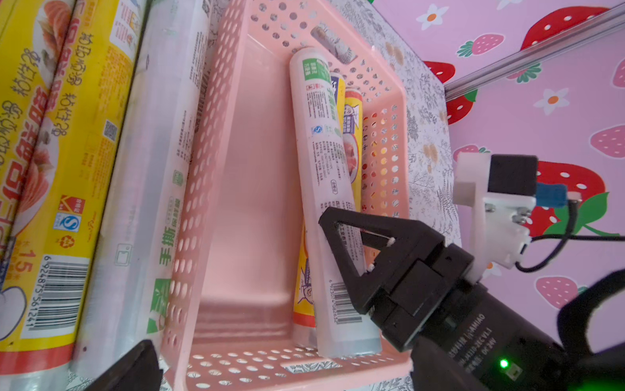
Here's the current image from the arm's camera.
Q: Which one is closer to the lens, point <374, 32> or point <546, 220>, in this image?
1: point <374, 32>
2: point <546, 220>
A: 1: point <374, 32>
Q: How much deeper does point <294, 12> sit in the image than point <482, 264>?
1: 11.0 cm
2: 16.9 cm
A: 1: 11.0 cm
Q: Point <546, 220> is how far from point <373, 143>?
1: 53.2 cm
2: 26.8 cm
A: 1: 53.2 cm
